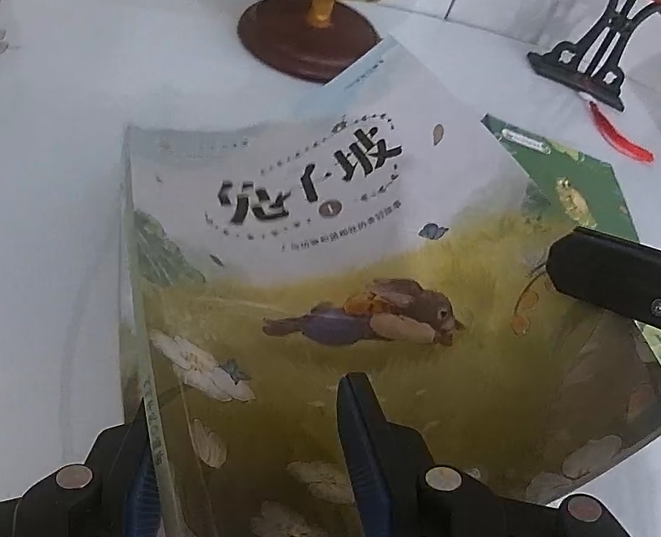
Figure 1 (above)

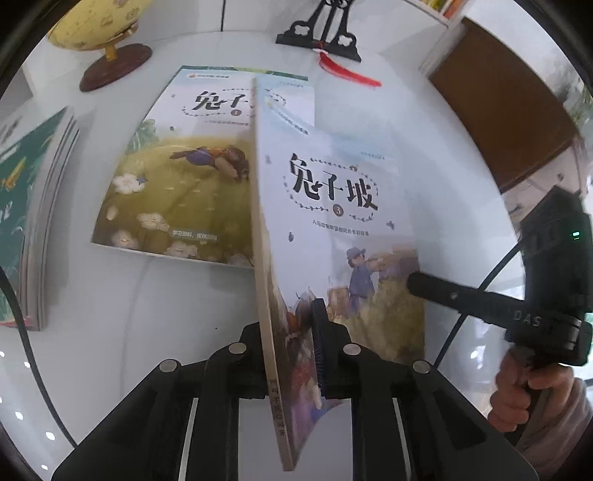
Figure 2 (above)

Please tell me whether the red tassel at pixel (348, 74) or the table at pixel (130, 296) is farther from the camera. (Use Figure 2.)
The red tassel, it's more distant.
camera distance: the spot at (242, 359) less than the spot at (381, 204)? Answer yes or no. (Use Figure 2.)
Yes
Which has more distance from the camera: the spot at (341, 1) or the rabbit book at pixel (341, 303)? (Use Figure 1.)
It's the spot at (341, 1).
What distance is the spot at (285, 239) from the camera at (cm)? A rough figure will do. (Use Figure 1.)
I'd say 19cm.
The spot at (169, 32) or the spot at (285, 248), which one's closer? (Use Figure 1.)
the spot at (285, 248)
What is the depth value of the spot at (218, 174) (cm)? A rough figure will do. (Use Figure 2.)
Roughly 15cm from the viewpoint.
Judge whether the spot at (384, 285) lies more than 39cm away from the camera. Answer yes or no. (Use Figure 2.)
No
